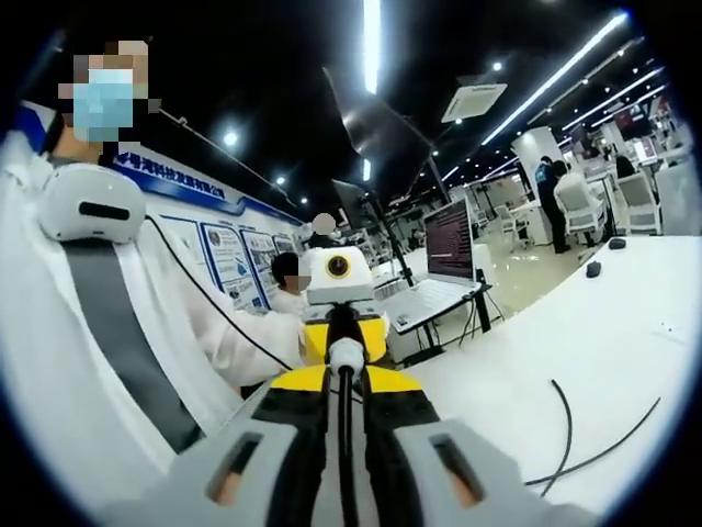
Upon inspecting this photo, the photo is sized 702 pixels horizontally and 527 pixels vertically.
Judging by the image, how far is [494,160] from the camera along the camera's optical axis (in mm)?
4616

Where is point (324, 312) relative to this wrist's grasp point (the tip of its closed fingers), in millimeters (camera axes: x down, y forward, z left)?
(-13, 109, 31)

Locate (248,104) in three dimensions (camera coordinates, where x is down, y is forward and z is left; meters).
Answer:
(-1.623, 1.761, 1.033)

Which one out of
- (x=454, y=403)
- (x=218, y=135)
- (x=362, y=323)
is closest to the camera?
(x=362, y=323)

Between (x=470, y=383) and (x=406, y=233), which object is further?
(x=406, y=233)

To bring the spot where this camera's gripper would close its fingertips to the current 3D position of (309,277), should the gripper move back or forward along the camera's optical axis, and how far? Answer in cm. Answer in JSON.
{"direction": "forward", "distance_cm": 14.0}

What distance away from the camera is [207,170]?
2100 millimetres

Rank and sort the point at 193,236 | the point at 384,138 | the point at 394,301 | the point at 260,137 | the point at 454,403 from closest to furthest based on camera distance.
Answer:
1. the point at 454,403
2. the point at 384,138
3. the point at 394,301
4. the point at 193,236
5. the point at 260,137

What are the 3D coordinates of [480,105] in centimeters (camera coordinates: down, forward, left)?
(-236.3, 241.8, -193.7)

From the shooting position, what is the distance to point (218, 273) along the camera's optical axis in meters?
1.83

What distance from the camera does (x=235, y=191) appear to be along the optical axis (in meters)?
2.70

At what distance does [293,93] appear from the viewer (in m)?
1.86

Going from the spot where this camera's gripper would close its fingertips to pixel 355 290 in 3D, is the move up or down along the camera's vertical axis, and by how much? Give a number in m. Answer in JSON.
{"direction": "up", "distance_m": 0.033}

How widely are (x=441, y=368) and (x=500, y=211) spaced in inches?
174.78

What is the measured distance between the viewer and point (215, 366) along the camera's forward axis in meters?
0.30

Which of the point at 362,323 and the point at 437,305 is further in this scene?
the point at 437,305

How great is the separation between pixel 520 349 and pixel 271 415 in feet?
1.90

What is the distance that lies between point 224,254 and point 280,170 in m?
1.90

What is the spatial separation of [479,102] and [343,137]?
212.9cm

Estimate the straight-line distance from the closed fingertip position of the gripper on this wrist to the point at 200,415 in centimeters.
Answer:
20.9

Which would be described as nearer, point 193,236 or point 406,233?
point 193,236

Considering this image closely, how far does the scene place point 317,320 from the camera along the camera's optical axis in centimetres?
20.4

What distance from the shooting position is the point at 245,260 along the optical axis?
2355 mm

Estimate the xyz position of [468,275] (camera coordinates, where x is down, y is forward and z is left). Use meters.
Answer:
(0.027, 0.577, -0.325)

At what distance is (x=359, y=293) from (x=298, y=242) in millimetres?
4441

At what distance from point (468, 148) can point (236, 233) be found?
505.5 centimetres

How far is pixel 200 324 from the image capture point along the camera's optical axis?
0.983ft
